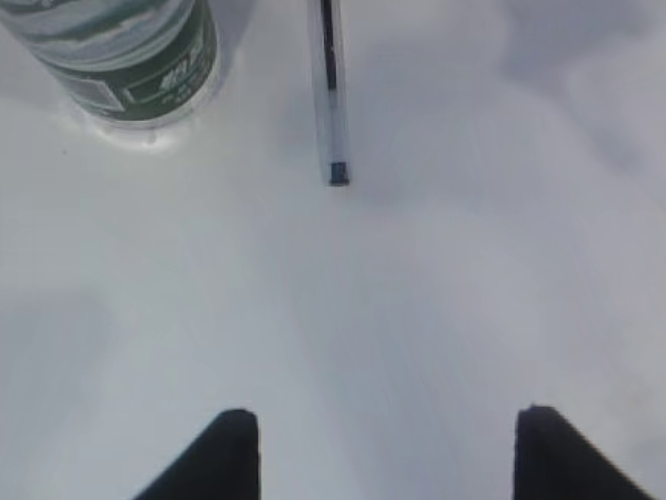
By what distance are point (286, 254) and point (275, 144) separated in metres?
0.046

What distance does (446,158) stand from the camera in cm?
31.5

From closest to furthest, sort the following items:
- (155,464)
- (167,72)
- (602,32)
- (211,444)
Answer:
(211,444) < (167,72) < (155,464) < (602,32)

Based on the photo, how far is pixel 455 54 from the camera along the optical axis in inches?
12.62

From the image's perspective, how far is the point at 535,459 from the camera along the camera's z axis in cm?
10.3

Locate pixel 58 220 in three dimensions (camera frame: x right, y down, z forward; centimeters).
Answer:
(-10.7, -1.1, 30.2)

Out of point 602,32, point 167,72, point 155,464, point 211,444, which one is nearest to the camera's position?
point 211,444

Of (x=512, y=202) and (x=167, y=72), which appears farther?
(x=512, y=202)

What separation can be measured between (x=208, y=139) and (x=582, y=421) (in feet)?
0.634

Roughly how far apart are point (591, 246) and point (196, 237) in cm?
16.6

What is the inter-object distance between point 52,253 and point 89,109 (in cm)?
5.9

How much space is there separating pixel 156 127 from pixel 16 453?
5.27 inches

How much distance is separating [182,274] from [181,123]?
0.061 metres

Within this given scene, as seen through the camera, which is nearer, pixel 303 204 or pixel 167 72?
pixel 167 72

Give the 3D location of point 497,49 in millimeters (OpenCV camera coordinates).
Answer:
(71, -86, 322)

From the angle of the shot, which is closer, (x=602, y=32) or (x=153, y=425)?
(x=153, y=425)

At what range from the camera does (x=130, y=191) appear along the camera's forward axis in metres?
0.305

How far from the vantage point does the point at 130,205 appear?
0.998ft

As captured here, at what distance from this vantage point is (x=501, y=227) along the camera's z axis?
0.314 meters

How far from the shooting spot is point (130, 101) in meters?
0.258

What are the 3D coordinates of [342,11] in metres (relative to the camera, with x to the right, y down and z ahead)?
(0.004, -0.100, 0.319)

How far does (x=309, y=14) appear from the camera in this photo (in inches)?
12.49

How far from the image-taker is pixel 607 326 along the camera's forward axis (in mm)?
313
